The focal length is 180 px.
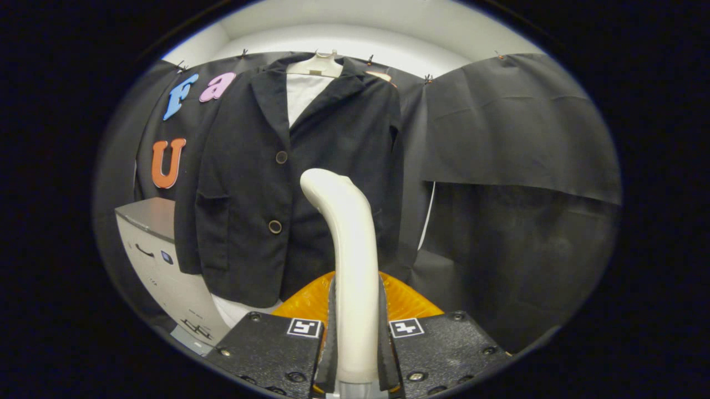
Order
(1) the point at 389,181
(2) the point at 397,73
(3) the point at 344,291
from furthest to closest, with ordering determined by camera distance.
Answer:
(2) the point at 397,73
(1) the point at 389,181
(3) the point at 344,291

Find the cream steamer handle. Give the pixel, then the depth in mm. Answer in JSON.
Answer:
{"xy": [346, 244], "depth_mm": 116}

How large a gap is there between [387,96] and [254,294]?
1.759ft

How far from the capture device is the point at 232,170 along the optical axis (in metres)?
0.241

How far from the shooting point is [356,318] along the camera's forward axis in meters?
0.080

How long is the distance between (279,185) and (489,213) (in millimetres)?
673

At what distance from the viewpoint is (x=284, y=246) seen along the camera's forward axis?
266mm

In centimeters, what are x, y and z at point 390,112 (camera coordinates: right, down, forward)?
(6.4, -21.7, 33.2)

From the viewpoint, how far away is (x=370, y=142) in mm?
315

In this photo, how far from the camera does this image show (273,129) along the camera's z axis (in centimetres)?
25.4

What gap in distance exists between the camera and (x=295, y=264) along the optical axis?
0.276 metres

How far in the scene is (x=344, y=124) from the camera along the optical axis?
299mm

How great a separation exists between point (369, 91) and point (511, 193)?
1.887 feet

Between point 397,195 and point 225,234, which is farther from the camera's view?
point 397,195

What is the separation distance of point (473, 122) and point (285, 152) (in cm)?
67.7

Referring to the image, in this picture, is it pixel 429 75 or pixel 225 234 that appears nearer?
pixel 225 234

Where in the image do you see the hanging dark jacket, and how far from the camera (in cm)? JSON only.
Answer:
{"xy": [249, 183], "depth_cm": 25.3}

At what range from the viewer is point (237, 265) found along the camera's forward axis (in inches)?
9.36

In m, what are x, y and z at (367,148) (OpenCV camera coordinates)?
(0.014, -0.110, 0.314)
